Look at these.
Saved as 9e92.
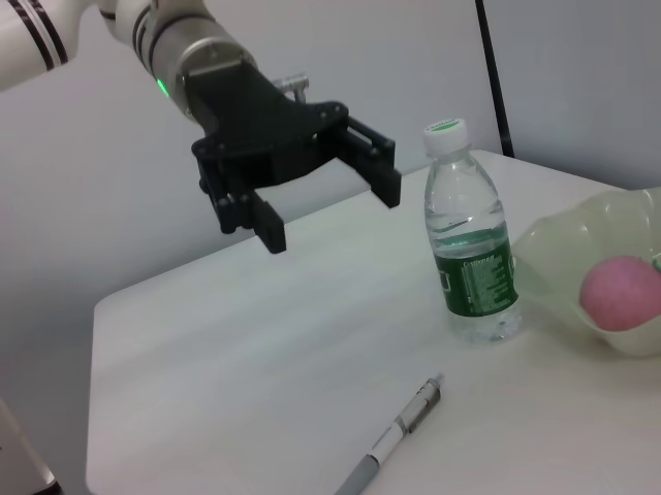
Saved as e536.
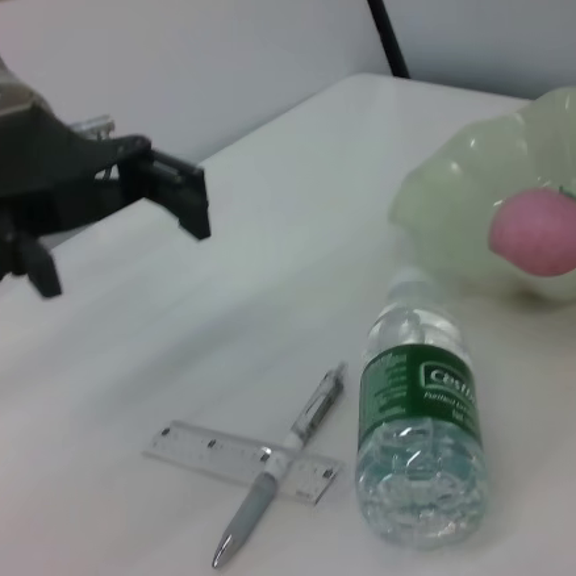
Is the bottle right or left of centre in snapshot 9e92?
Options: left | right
right
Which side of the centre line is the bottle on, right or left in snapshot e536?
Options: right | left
right
